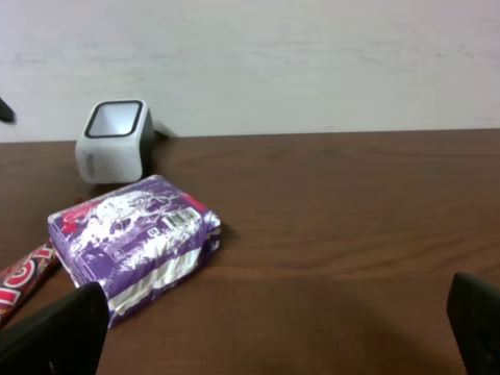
left or right: which way must the purple-and-white packet shift to be centred horizontally in the frame?
=> right
If the gripper moves 20cm straight forward, do its fingertips overshoot the position level with the purple-and-white packet? Return a boolean.
=> true
Assess: does a 24cm forward motion of the gripper take the fingertips past the barcode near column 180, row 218? Return a boolean.
=> true
gripper needs to line up with the barcode — move left or right?
=> left
